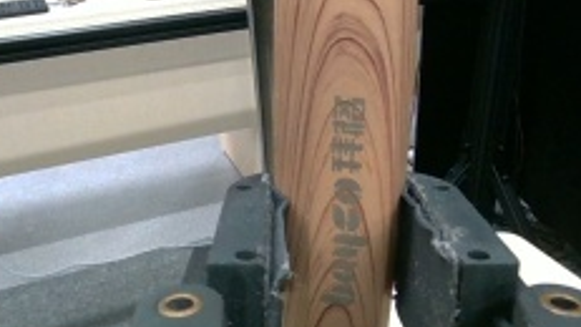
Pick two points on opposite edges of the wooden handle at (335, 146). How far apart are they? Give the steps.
Actual size ~ 2.5 cm
Edges: (276, 145), (407, 149)
Size in pixels = sqrt((407 - 276)**2 + (149 - 145)**2) = 131 px
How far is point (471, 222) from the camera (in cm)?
8.9
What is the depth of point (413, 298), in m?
0.10
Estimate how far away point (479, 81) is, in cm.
148.9
